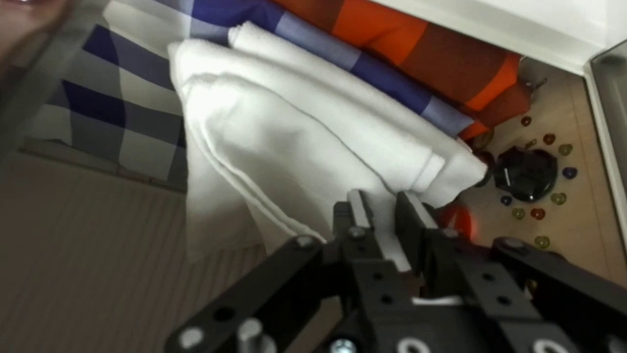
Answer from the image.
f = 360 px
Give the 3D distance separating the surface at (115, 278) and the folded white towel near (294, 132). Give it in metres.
0.276 m

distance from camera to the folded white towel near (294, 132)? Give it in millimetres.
171 mm

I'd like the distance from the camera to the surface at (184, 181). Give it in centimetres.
37.6 cm

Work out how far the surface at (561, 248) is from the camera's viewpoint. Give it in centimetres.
16.1 cm

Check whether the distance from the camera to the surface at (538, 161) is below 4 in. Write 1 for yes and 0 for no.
0

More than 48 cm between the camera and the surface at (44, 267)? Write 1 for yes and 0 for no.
0

